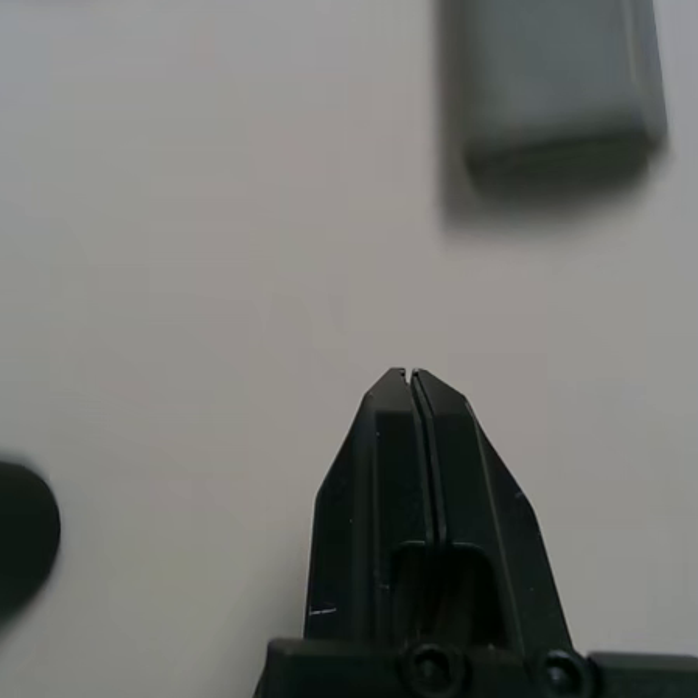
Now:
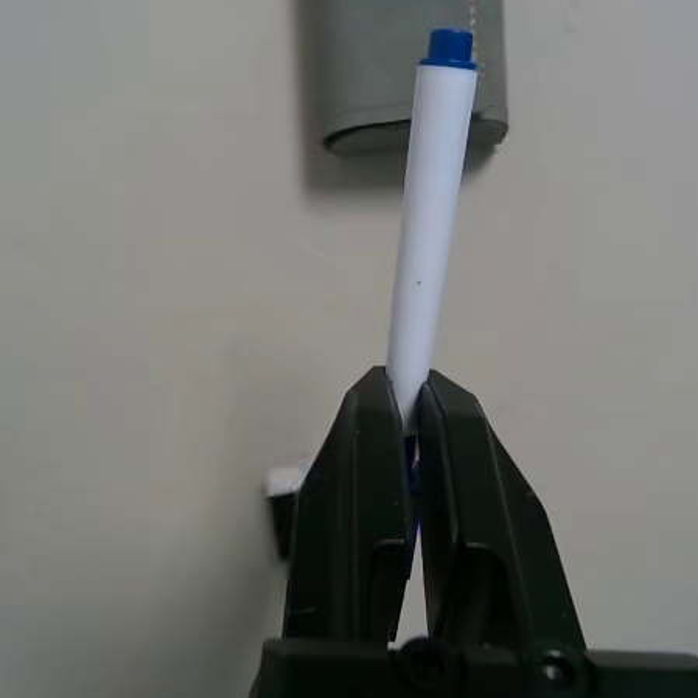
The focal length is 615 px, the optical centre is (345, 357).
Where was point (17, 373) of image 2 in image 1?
[137, 399]
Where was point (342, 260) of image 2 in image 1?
[480, 290]
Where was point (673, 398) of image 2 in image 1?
out of view
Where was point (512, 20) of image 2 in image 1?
[665, 55]
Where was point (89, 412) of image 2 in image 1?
[200, 443]
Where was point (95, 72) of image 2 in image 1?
[251, 121]
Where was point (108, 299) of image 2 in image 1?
[235, 327]
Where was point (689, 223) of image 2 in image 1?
out of view
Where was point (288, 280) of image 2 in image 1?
[420, 310]
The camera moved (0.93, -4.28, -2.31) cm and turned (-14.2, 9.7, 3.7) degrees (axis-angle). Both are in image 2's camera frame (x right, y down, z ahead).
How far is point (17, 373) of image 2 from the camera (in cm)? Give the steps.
Same point in image 1: (137, 399)
Lens distortion: small
With the camera's turn undone = (137, 399) rotated by (14.2, -9.7, -3.7) degrees = (7, 261)
Shift in y = 261 − 373 = -112 px
Pixels from centre = 261 − 357 = -96 px
Depth = (focal length × move down − pixels from centre × move ahead) / shift = (615 × (-4.28) − (-96) × (-2.31)) / (-112) = (-2632.2 − 221.76) / (-112) = -2853.96 / (-112) = 25.5 cm
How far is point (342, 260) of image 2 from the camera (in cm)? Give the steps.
Same point in image 1: (480, 290)
Lens distortion: small
With the camera's turn undone = (480, 290) rotated by (14.2, -9.7, -3.7) degrees = (368, 126)
Shift in y = 126 − 260 = -134 px
Pixels from centre = 126 − 357 = -231 px
Depth = (focal length × move down − pixels from centre × move ahead) / shift = (615 × (-4.28) − (-231) × (-2.31)) / (-134) = (-2632.2 − 533.61) / (-134) = -3165.81 / (-134) = 23.6 cm
